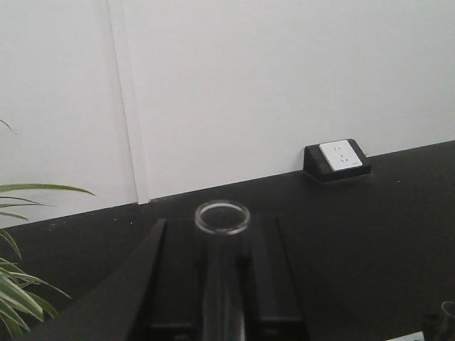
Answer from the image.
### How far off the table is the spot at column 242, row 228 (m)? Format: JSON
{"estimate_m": 0.353}

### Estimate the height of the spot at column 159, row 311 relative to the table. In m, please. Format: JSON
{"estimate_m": 0.348}

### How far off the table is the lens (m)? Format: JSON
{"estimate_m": 0.409}

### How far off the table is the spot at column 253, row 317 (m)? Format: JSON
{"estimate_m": 0.348}

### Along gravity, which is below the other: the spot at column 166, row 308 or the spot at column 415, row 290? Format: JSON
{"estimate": "spot at column 415, row 290"}

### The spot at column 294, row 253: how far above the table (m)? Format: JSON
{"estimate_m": 0.347}

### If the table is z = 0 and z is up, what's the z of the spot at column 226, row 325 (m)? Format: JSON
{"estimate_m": 0.329}

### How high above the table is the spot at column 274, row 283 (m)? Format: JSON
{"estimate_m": 0.348}

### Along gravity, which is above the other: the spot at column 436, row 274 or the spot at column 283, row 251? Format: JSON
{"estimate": "spot at column 283, row 251"}

